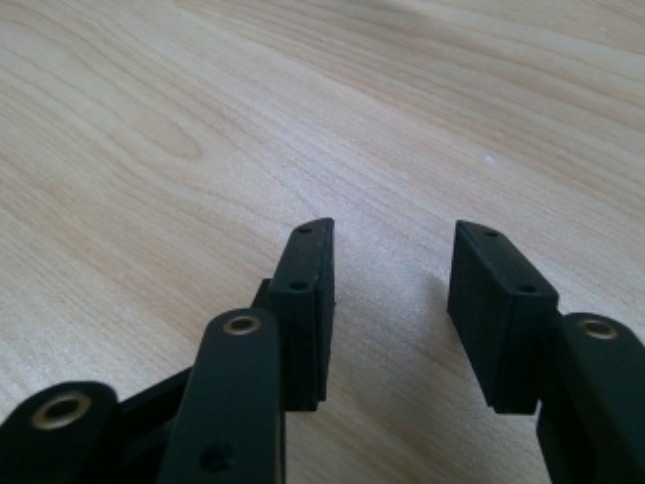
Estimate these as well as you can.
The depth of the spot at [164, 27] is 6 inches.
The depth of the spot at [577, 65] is 6 inches.
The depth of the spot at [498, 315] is 3 inches.
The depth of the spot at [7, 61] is 6 inches.
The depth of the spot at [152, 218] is 5 inches.
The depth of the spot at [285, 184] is 5 inches.
